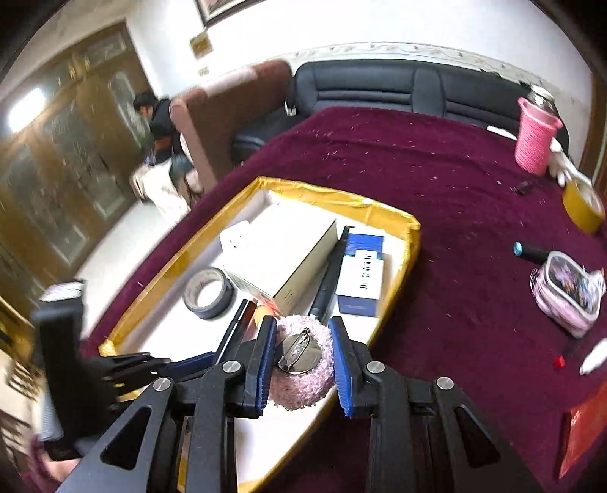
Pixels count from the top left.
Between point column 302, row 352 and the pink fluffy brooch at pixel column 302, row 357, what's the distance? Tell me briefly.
Estimated: 2 mm.
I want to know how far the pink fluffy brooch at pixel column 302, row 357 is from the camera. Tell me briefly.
Around 102 mm.
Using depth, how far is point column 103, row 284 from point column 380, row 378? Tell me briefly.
The distance is about 2300 mm.
